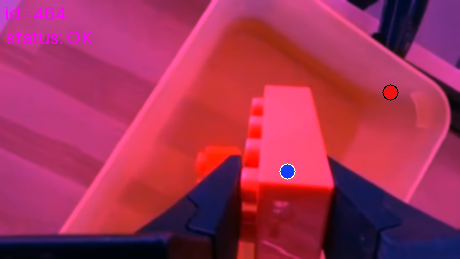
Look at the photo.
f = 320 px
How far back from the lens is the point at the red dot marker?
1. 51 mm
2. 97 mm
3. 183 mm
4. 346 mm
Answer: 3
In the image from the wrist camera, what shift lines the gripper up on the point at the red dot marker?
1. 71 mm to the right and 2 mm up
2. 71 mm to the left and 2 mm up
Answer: 1
